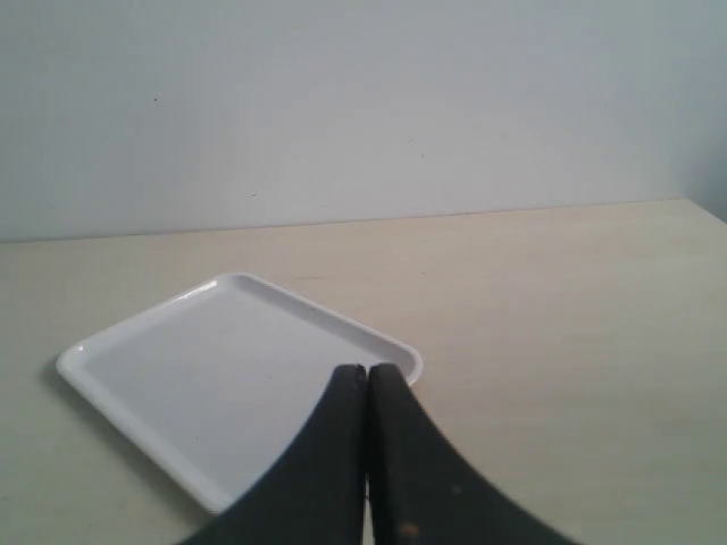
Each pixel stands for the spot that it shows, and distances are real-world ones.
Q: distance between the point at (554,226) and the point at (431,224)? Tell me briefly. About 149 millimeters apart.
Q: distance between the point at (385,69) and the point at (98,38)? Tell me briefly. About 304 millimeters apart.
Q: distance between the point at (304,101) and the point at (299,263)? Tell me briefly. About 186 millimeters apart.
